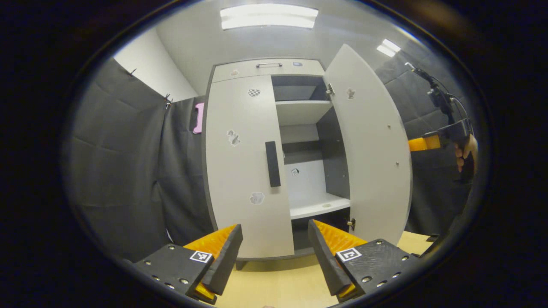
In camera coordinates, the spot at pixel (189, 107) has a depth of 107.3cm.
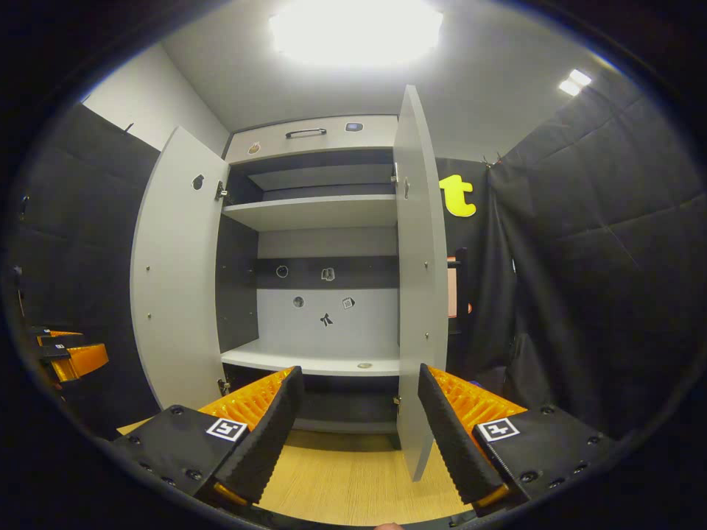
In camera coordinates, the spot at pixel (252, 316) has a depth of 68.9cm.
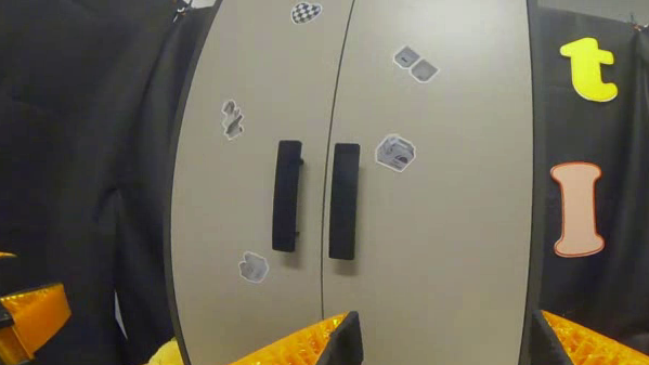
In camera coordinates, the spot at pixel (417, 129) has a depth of 39.4cm.
